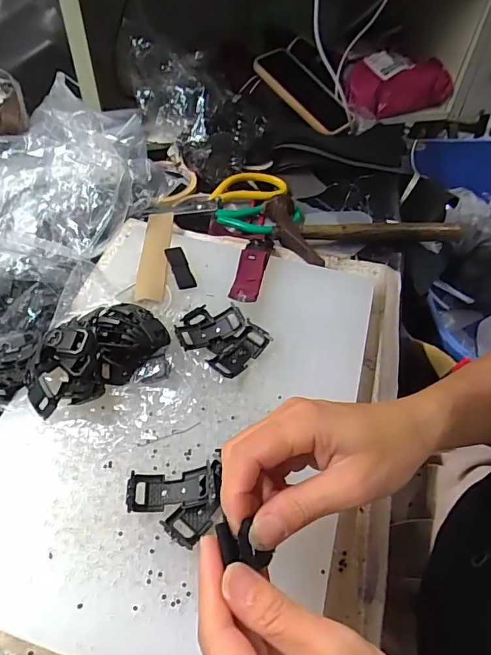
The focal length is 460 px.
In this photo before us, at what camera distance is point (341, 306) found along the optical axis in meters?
0.454

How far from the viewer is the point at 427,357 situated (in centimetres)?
53.4

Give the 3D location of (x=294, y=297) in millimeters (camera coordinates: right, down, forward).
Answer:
(47, -29, 452)

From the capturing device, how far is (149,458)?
0.339 meters

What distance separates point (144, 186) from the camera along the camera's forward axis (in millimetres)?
566

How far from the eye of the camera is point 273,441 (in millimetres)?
234

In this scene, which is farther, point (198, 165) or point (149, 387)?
point (198, 165)

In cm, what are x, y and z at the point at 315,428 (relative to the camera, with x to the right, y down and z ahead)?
(3.6, 5.2, 23.8)

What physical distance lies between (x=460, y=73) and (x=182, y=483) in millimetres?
724

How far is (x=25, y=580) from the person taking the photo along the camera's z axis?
0.286 meters

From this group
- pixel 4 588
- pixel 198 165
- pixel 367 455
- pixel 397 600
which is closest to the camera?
pixel 367 455

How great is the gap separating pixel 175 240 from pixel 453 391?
30.5cm

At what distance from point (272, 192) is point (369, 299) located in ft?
0.706

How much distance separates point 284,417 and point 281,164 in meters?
0.474

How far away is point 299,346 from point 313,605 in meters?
0.201

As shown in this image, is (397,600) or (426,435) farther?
(397,600)

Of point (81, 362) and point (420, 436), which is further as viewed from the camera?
point (81, 362)

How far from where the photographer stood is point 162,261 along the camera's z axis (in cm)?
46.3

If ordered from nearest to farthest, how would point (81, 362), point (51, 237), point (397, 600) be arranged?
1. point (81, 362)
2. point (397, 600)
3. point (51, 237)

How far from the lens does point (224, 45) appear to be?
0.750m

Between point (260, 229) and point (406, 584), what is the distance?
385 millimetres

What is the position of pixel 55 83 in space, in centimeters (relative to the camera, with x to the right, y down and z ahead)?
(-27.8, -35.6, 67.1)

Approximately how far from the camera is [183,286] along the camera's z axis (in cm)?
43.8
